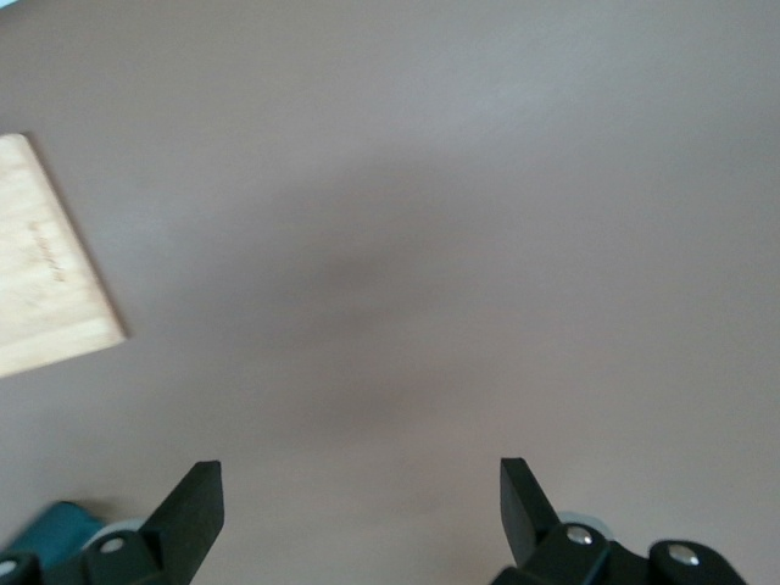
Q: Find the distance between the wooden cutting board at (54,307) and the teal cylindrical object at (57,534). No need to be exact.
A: 30 cm
